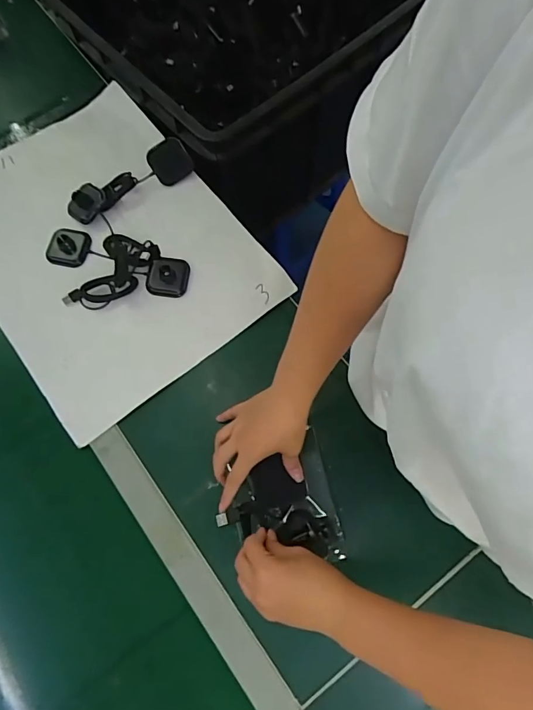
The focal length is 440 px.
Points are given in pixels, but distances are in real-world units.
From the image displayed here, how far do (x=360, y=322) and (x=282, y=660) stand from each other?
401 millimetres

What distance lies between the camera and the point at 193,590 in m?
0.528

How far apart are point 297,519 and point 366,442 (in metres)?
0.161

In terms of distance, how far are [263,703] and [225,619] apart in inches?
3.71

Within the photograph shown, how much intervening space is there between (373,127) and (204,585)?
1.673ft

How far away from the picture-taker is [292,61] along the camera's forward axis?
2.577ft

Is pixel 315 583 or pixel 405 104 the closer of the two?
pixel 405 104

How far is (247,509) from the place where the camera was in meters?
0.513

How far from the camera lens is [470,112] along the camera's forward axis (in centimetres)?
21.7

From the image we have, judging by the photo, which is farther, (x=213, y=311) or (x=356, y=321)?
(x=213, y=311)

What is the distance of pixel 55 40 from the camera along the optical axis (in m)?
0.800

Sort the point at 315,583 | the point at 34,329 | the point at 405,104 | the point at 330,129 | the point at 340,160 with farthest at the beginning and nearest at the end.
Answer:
the point at 340,160
the point at 330,129
the point at 34,329
the point at 315,583
the point at 405,104

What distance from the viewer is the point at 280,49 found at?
808 millimetres

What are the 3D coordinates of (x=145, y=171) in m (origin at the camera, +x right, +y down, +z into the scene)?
(-0.191, -0.289, 0.700)

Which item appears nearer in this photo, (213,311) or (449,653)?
(449,653)

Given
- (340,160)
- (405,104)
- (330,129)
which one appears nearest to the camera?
(405,104)

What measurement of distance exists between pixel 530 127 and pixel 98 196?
0.638 m

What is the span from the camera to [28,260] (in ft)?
2.191

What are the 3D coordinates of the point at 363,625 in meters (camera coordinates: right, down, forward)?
(0.082, 0.229, 0.376)

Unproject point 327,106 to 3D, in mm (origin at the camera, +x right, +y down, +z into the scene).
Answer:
(105, -431, 769)

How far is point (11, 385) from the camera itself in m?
0.709

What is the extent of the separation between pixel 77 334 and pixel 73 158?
309mm

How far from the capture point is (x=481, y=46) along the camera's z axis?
20.4cm
